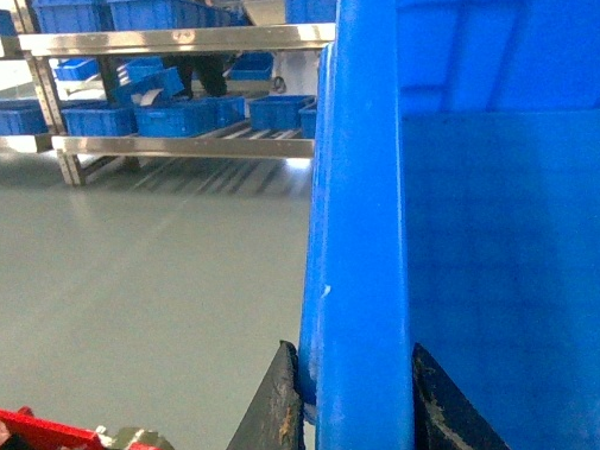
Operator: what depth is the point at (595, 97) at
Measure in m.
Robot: 0.275 metres
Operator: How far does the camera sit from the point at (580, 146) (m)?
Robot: 0.274 metres
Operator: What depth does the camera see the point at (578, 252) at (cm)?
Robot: 24.7 centimetres
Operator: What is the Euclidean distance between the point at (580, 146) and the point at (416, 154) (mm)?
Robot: 93 millimetres
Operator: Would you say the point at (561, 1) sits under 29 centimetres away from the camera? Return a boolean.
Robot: True
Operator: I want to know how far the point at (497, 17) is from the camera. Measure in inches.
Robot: 9.2 inches
